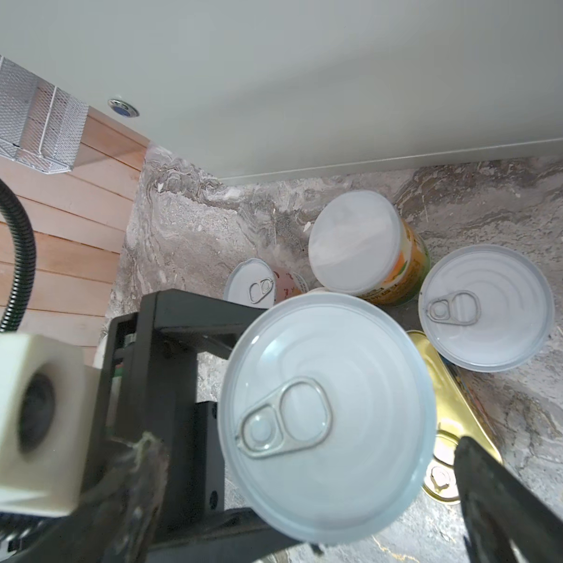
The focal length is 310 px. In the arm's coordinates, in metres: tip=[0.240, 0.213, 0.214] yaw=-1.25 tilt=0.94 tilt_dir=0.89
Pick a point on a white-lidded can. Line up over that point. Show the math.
White-lidded can: at (327, 397)
Going straight down, the gripper lands at: (326, 447)
Error right in the image ≈ 0.000 m
Error up in the image ≈ 0.014 m
Image right, in the arm's axes = (cos(yaw), sin(yaw)) = (cos(-1.25), sin(-1.25)) = (0.315, -0.949)
Image up, in the arm's axes = (-sin(yaw), cos(yaw)) = (0.949, 0.315)
Move = error right × image right + error up × image up = 0.000 × (0.315, -0.949) + 0.014 × (0.949, 0.315) = (0.013, 0.004) m
Goal = tip + move = (0.240, 0.213) + (0.013, 0.004) = (0.253, 0.217) m
Distance to move = √(0.013² + 0.004²) = 0.014 m
Lined up already (within 0.02 m)? 0.014 < 0.02, so yes
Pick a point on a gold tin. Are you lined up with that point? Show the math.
Gold tin: at (461, 423)
Going straight down, the gripper lands at: (326, 447)
Error right in the image ≈ 0.014 m
Error up in the image ≈ -0.009 m (measured parallel to the ground, though from here the point appears above the landing spot)
Image right, in the arm's axes = (cos(yaw), sin(yaw)) = (cos(-1.25), sin(-1.25)) = (0.315, -0.949)
Image up, in the arm's axes = (-sin(yaw), cos(yaw)) = (0.949, 0.315)
Move = error right × image right + error up × image up = 0.014 × (0.315, -0.949) + (-0.009) × (0.949, 0.315) = (-0.004, -0.016) m
Goal = tip + move = (0.240, 0.213) + (-0.004, -0.016) = (0.236, 0.197) m
Distance to move = √((-0.004)² + (-0.016)²) = 0.016 m
Lined up (within 0.02 m)? 0.016 < 0.02, so yes
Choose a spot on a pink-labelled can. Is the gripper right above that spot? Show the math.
Pink-labelled can: at (261, 284)
Going straight down, the gripper lands at: (326, 447)
Error right in the image ≈ -0.154 m
Error up in the image ≈ 0.102 m
Image right, in the arm's axes = (cos(yaw), sin(yaw)) = (cos(-1.25), sin(-1.25)) = (0.315, -0.949)
Image up, in the arm's axes = (-sin(yaw), cos(yaw)) = (0.949, 0.315)
Move = error right × image right + error up × image up = -0.154 × (0.315, -0.949) + 0.102 × (0.949, 0.315) = (0.048, 0.178) m
Goal = tip + move = (0.240, 0.213) + (0.048, 0.178) = (0.288, 0.391) m
Distance to move = √(0.048² + 0.178²) = 0.184 m
Lined up (within 0.02 m)? 0.184 ≥ 0.02, so no
